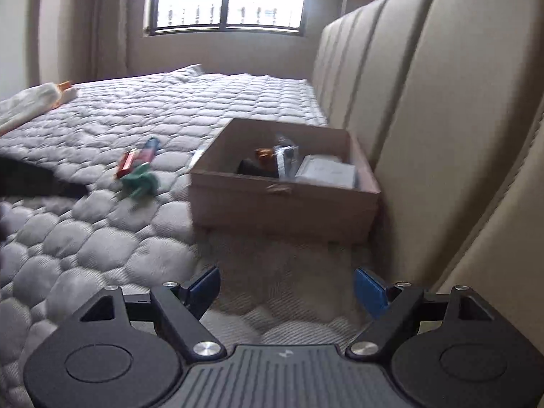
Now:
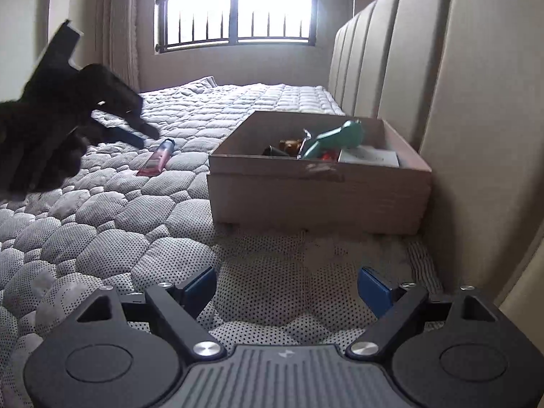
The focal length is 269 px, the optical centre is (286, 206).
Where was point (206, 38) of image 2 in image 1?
[196, 22]
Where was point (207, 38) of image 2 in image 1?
[197, 23]
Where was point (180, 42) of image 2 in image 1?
[170, 25]
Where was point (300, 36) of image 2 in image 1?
[289, 25]
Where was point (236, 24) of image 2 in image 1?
[227, 10]
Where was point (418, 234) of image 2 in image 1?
[366, 244]
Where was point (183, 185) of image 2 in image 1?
[166, 187]
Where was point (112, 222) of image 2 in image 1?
[105, 221]
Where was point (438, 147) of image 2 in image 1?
[389, 171]
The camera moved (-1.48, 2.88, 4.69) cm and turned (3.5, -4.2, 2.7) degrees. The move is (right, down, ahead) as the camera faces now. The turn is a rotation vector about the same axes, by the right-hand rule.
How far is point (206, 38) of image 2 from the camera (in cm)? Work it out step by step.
Same point in image 1: (196, 22)
Lens distortion: too large to triangulate
Depth by eye ≈ 191.5 cm
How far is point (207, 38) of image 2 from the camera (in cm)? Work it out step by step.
Same point in image 1: (197, 23)
Lens distortion: too large to triangulate
Depth by eye ≈ 191.8 cm
